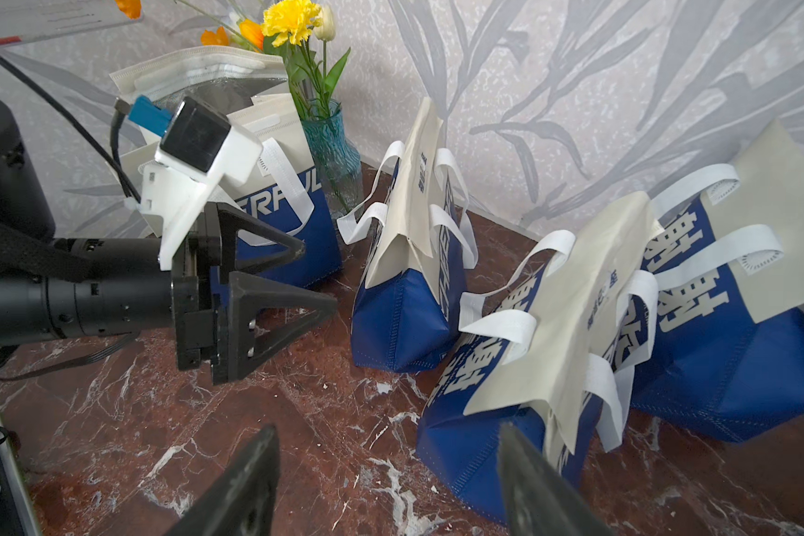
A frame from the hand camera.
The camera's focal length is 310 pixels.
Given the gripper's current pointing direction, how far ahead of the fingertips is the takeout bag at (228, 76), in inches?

14.6 inches.

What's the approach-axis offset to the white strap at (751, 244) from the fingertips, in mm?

178 millimeters.

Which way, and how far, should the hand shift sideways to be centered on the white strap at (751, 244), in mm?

Right by 301 millimeters.

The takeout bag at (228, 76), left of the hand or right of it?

Left.

